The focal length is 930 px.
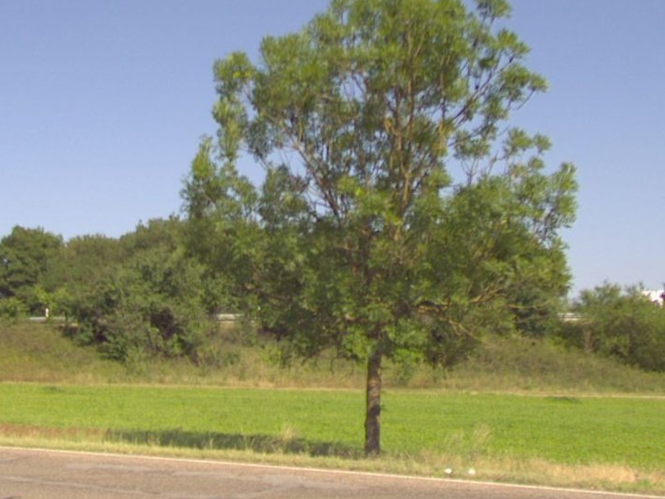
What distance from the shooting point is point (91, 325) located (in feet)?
199

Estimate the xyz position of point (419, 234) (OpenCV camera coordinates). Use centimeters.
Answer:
(119, -20, 1363)

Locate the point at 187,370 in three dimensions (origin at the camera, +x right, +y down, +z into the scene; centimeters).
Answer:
(-893, 725, 5657)

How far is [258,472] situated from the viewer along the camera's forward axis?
1155cm

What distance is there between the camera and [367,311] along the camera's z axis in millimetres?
13455

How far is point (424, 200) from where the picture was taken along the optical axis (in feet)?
49.9

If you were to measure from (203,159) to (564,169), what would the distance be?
17.1 feet

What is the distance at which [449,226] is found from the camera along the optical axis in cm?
1334

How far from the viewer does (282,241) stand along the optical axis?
45.9 ft

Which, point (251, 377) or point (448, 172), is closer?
point (448, 172)

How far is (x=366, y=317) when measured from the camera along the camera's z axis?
44.1ft

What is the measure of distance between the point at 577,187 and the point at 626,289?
57.1 metres

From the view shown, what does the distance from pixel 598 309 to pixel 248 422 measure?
43.8 m

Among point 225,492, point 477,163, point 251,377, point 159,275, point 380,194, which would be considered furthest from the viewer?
point 159,275

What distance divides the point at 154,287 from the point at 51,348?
781cm

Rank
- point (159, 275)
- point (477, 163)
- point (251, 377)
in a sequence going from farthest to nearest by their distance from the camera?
1. point (159, 275)
2. point (251, 377)
3. point (477, 163)

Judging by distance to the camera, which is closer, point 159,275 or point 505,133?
point 505,133

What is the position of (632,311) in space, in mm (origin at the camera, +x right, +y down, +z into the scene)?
(19593, 4193, 64876)

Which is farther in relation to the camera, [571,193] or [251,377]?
[251,377]

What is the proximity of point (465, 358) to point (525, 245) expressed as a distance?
10.00 feet

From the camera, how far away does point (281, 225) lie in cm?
1522

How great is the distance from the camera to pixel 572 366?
6098 cm

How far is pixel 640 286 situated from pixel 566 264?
5764cm
